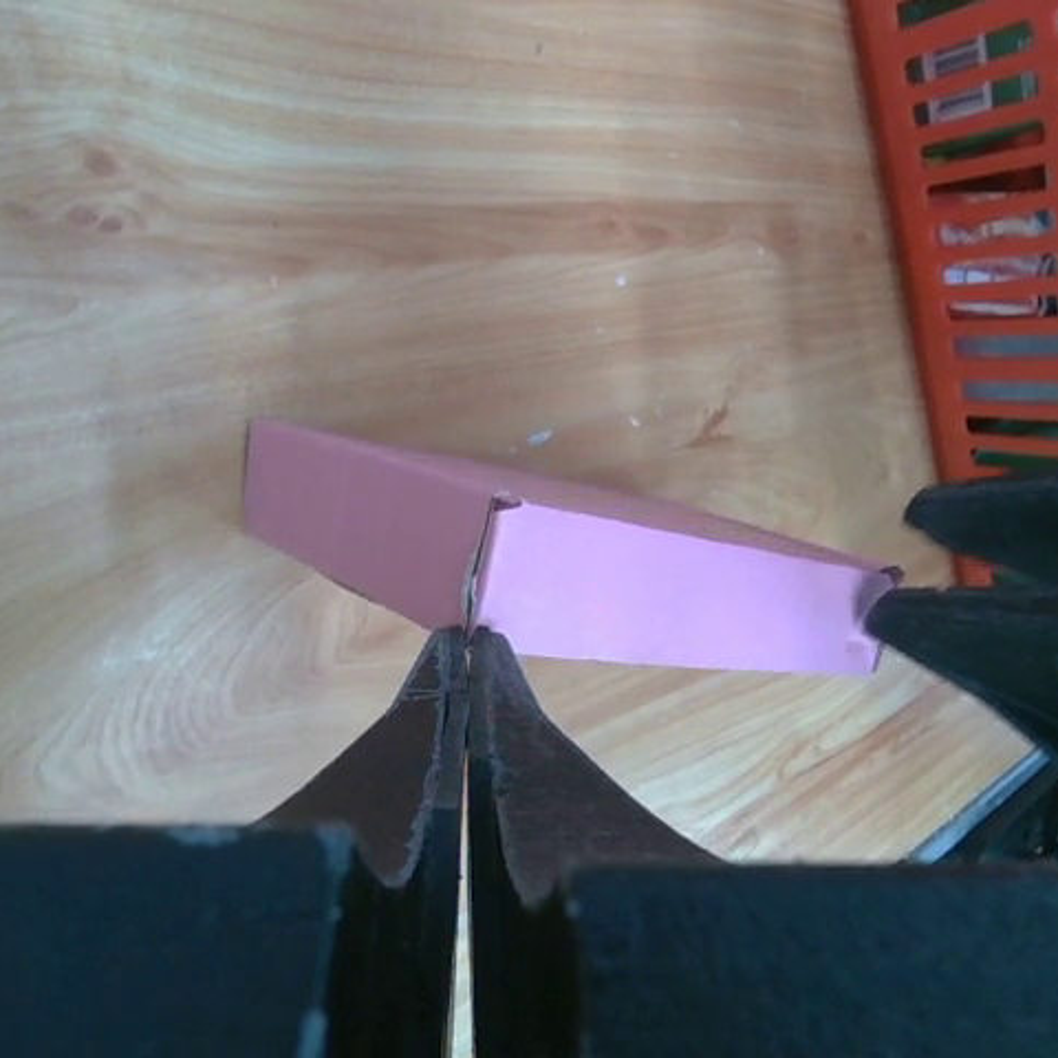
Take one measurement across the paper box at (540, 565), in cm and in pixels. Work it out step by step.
True size ≈ 13.6 cm
Opposite edges: (245, 504), (866, 634)
Size in the image = √((866 − 245)² + (634 − 504)²) = 634 px
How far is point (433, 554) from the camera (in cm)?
15.3
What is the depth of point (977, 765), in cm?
45.1
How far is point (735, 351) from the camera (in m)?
0.31
